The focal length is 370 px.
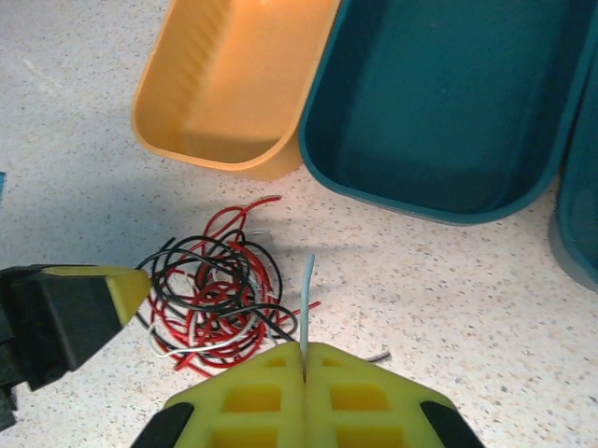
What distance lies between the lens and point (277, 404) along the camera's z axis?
70 millimetres

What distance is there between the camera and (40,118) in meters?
0.462

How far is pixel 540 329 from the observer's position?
24.5cm

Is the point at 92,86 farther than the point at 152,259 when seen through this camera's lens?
Yes

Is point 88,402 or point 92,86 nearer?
point 88,402

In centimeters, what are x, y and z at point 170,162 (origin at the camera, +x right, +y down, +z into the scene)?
(-13.5, -6.7, 37.9)

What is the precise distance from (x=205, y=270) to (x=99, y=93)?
0.282 meters

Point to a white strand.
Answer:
[306, 289]

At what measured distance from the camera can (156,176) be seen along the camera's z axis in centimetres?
38.1

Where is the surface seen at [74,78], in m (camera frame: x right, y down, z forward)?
(-0.285, -0.188, 0.457)

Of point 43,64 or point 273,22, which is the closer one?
point 273,22

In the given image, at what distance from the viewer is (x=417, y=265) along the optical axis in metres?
0.280

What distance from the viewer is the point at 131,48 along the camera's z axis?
17.13 inches

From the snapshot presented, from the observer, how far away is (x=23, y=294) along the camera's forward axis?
194 mm

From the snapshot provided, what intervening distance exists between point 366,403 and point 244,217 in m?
0.273

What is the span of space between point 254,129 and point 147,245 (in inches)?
6.22

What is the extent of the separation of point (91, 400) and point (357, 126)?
35.8 centimetres

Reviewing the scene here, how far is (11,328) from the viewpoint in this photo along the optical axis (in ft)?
0.598
